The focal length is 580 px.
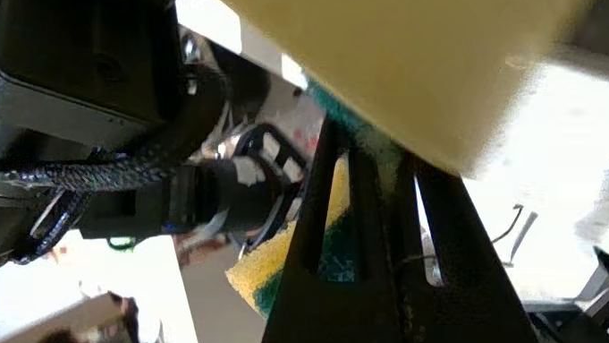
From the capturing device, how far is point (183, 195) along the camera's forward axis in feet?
1.896

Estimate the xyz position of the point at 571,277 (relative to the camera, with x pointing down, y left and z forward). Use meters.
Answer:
(0.209, -0.533, 1.141)

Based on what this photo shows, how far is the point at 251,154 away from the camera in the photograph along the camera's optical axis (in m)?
0.670

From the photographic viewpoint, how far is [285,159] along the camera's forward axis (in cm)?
66.8

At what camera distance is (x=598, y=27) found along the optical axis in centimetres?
30.8

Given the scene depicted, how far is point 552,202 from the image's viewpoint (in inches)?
12.85

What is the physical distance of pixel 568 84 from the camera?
287 millimetres

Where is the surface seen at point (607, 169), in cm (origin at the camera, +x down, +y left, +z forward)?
(-0.1, -15.4, 28.7)

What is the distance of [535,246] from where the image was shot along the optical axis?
47.31 inches

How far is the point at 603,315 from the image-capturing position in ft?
2.983

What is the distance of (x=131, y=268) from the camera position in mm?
1735

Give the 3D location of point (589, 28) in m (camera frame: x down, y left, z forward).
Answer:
(-0.079, -0.158, 0.308)
